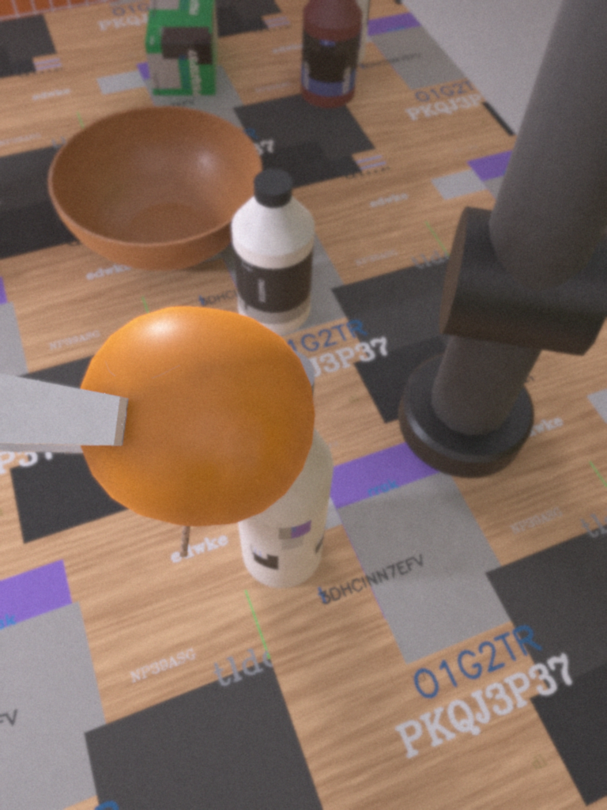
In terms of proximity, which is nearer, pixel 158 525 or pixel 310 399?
pixel 310 399

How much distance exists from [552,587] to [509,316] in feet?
0.732

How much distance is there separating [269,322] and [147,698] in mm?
320

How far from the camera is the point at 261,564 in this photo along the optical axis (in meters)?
0.470

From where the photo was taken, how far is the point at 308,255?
0.567 metres

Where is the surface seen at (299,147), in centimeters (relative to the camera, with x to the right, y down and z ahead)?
(-0.4, -29.0, 77.3)

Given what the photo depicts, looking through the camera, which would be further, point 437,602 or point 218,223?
point 218,223

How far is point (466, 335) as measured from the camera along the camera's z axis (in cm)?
43.1

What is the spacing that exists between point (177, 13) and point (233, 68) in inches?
3.51

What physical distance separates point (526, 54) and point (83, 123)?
5.828 feet

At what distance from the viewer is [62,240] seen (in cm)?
68.6

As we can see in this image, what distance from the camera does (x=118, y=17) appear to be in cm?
90.4

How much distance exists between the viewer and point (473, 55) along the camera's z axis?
208.8 cm

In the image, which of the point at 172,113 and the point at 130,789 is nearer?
the point at 130,789

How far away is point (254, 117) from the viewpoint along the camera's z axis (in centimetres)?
80.0

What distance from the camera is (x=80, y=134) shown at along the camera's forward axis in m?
0.657

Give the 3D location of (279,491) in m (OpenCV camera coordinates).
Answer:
(-0.007, 0.026, 0.206)
